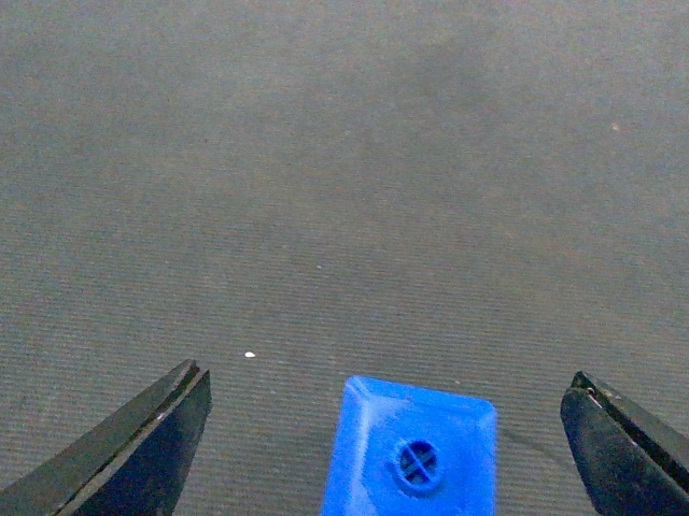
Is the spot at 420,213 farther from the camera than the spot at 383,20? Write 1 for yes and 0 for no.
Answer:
0
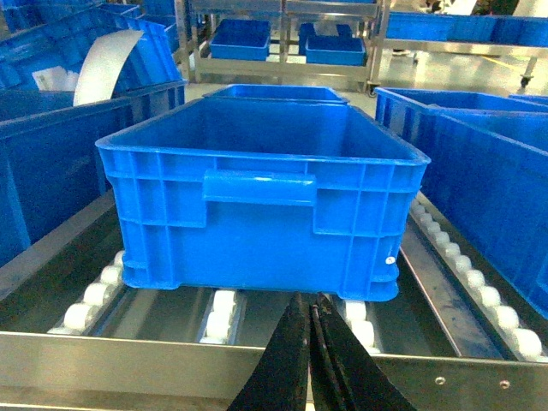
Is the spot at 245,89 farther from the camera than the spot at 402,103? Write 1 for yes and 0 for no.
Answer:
1
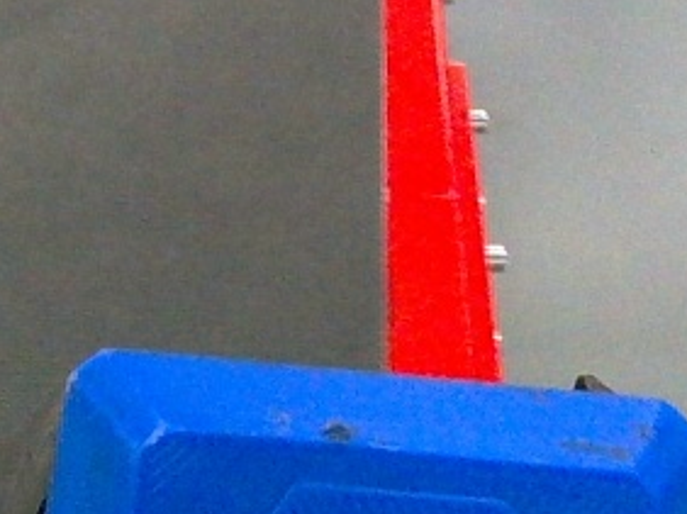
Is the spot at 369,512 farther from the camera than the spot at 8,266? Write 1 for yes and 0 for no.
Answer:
0
